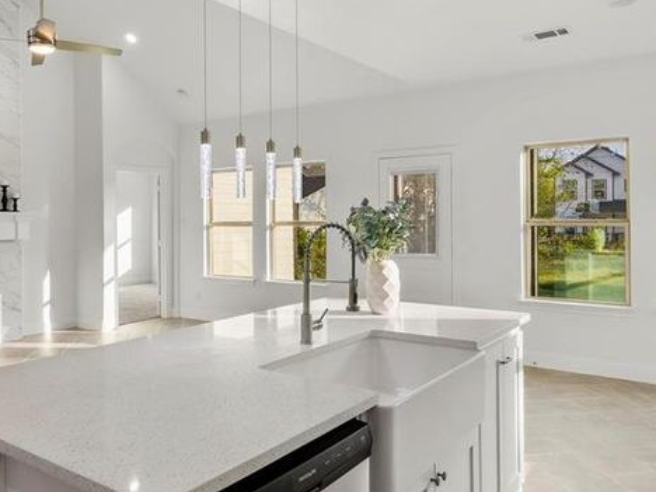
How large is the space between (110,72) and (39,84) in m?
0.81

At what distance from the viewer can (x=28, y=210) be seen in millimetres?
6503

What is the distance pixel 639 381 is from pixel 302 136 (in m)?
4.03

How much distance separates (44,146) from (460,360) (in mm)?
5963

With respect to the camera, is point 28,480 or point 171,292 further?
point 171,292

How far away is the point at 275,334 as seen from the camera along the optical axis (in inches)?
101

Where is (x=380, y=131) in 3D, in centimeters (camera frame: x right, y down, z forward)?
(54, -122, 628)

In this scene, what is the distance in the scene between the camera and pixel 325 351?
2.36 m

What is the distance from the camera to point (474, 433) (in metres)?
2.35

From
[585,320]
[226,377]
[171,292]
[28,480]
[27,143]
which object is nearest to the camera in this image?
[28,480]

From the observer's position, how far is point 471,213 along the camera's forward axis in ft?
18.9

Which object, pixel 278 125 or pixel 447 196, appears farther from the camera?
pixel 278 125

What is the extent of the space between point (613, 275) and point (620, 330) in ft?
1.49

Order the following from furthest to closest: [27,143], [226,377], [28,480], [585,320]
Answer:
[27,143]
[585,320]
[226,377]
[28,480]

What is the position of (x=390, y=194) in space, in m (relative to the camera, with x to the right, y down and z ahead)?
(0.63, -0.55, 6.27)

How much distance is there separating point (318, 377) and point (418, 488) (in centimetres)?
60

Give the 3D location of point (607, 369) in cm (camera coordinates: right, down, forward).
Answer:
(229, 100, 522)

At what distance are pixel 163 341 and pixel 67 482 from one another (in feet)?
4.03

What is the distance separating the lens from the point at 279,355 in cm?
215

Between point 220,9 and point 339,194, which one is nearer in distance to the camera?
point 220,9

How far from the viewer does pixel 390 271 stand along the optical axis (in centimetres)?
303

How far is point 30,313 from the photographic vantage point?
655 centimetres

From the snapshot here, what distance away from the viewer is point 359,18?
390 centimetres
